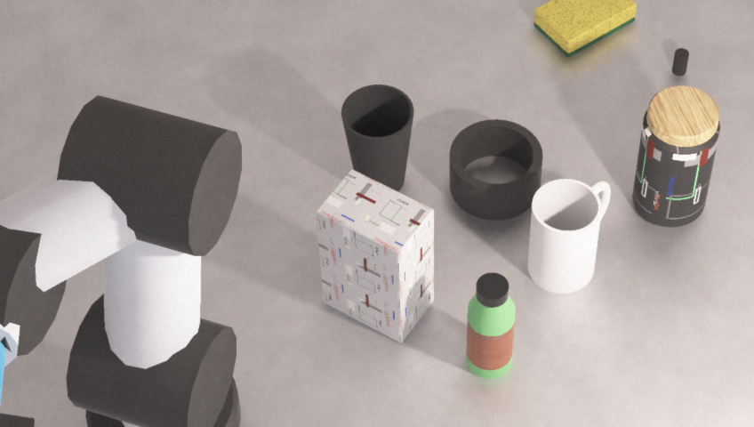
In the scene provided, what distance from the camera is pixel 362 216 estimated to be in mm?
1585

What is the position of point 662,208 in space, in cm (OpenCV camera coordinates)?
(28.6, -0.5, 172.5)

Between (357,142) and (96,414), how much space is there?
370 mm

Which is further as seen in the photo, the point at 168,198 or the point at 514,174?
the point at 514,174

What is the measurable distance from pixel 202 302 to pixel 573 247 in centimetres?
37.1

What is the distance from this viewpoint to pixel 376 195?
1.600 metres

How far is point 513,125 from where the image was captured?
5.833 ft

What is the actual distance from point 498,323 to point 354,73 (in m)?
0.427

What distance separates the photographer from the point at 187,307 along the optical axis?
4.852 feet

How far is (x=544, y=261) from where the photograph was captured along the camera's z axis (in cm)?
167.5

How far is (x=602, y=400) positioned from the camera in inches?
64.17

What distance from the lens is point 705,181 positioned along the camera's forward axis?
1706 millimetres

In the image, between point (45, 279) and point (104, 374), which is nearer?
point (45, 279)

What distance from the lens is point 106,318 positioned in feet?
4.934

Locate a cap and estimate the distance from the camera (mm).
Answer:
(680, 61), 1860 mm

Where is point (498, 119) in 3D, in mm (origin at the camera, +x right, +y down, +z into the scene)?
(125, -97, 1784)

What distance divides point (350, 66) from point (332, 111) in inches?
2.70

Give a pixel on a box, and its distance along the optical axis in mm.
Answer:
[376,254], 1583 mm

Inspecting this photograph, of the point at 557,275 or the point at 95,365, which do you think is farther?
the point at 557,275
